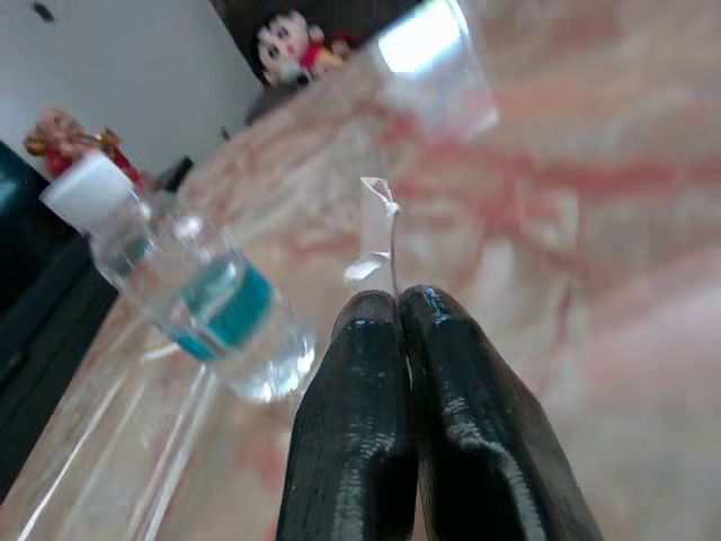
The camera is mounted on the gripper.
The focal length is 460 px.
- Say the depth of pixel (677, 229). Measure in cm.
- 18.6 cm
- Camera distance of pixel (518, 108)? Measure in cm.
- 33.0 cm
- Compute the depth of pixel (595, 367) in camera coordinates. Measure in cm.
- 16.4 cm
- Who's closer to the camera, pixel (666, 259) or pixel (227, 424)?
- pixel (666, 259)
